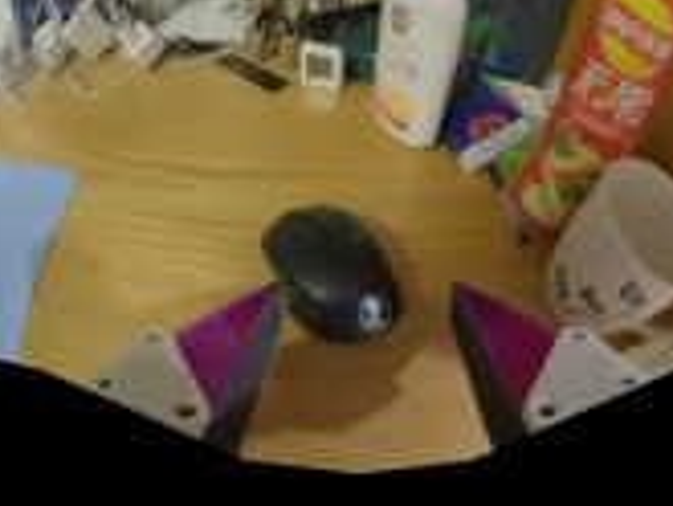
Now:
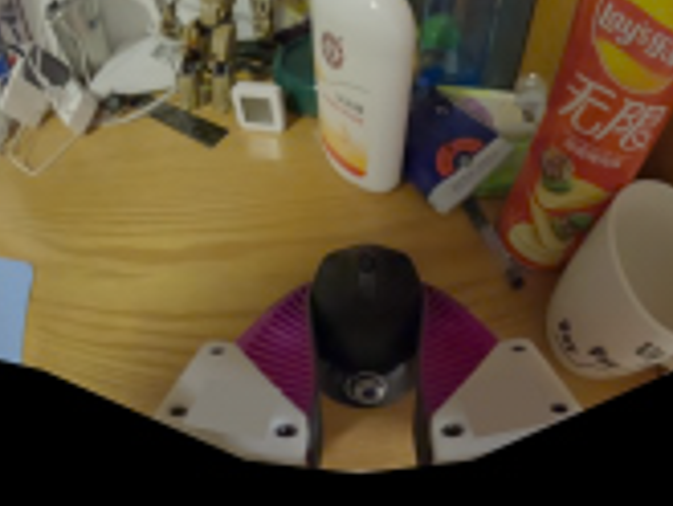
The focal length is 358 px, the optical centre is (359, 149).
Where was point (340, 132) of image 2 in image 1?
[393, 90]
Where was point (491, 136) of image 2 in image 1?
[517, 116]
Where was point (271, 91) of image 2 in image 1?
[335, 53]
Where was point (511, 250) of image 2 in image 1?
[522, 211]
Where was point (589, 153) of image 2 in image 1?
[592, 123]
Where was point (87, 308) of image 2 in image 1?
[133, 211]
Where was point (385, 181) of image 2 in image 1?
[424, 138]
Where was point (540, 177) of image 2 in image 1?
[552, 143]
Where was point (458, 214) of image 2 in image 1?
[481, 175]
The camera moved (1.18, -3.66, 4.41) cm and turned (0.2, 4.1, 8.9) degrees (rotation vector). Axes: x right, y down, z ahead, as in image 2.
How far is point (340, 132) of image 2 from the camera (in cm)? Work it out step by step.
Same point in image 1: (393, 90)
Lens distortion: small
Corrected for the turn = (393, 90) rotated by (-0.2, -4.1, -8.9) degrees = (358, 89)
Shift in y = 89 - 132 = -43 px
Pixels from centre = 89 - 149 = -60 px
Depth = (focal length × move down - pixels from centre × move ahead) / shift = (358 × (-3.66) - (-60) × 4.41) / (-43) = (-1310.28 - (-264.6)) / (-43) = -1045.68 / (-43) = 24.3 cm
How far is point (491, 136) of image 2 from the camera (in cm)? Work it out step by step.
Same point in image 1: (517, 116)
Lens distortion: too large to triangulate
Depth by eye ≈ 25.6 cm
